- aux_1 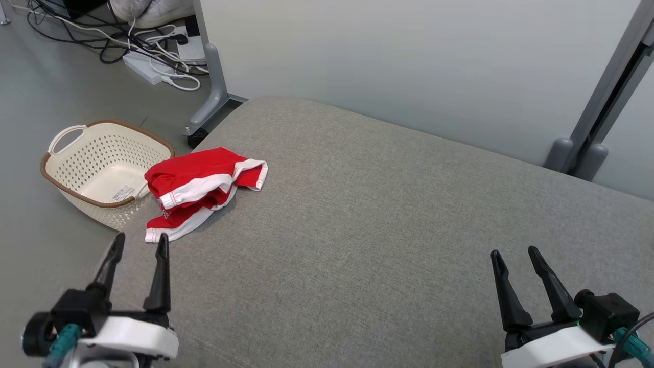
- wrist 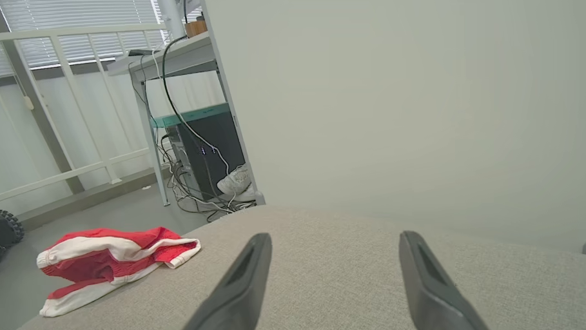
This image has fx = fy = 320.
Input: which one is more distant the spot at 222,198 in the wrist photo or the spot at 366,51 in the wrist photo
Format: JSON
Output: {"answer": "spot at 222,198 in the wrist photo"}
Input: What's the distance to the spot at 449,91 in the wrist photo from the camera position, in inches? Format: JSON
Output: {"answer_in": 23.1}
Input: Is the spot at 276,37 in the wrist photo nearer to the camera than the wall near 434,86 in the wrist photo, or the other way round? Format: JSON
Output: {"answer": "wall near 434,86 in the wrist photo"}
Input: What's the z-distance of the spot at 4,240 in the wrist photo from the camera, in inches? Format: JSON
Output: {"answer_in": 64.2}
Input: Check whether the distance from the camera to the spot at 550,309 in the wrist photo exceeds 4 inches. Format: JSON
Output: {"answer": true}
